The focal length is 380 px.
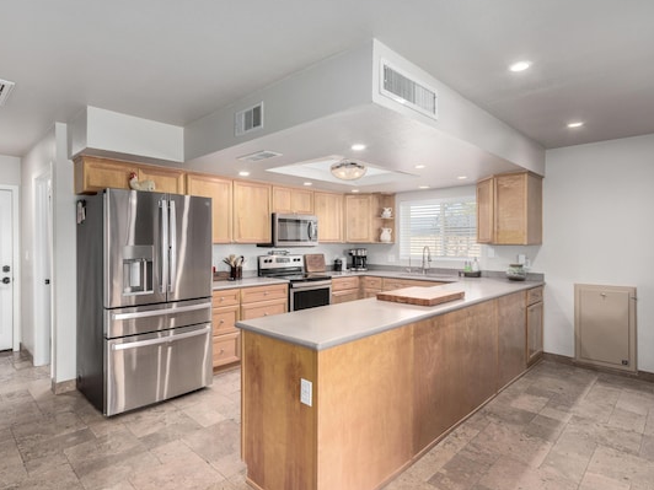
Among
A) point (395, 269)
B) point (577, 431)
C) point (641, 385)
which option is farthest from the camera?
point (395, 269)

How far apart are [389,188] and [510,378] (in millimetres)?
2936

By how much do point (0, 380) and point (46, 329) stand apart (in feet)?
2.11

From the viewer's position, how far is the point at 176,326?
3430mm

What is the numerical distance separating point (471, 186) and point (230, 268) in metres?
3.44

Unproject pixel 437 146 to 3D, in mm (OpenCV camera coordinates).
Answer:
(894, -807, 3218)

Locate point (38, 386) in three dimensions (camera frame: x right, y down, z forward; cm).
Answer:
(-289, 142, 368)

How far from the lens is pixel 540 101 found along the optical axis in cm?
319

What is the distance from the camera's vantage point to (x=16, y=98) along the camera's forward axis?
114 inches

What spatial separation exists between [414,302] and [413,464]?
1048 mm

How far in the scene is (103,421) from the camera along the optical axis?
2.99 m

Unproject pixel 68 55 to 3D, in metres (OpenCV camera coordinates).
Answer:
(-1.61, -1.18, 2.28)

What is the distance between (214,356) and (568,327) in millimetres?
4071

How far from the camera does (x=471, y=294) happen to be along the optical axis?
3.51 meters

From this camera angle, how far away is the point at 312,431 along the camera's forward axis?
1860 mm

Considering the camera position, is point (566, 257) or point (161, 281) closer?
point (161, 281)

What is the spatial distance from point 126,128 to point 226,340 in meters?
2.36

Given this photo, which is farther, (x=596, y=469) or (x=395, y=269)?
(x=395, y=269)

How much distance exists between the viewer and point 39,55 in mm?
2263

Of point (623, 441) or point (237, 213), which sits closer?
point (623, 441)

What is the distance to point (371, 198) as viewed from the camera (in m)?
6.25

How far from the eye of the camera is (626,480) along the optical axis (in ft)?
7.95

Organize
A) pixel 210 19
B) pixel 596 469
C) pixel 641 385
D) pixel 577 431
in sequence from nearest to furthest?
pixel 210 19, pixel 596 469, pixel 577 431, pixel 641 385
